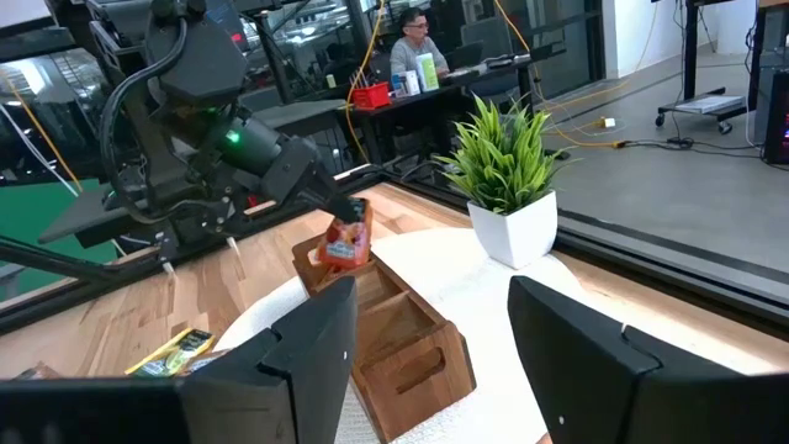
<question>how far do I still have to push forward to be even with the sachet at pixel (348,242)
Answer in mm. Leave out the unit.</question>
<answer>285</answer>
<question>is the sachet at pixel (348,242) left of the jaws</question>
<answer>yep</answer>
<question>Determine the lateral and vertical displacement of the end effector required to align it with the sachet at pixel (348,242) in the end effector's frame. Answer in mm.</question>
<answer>left by 66, down by 108</answer>
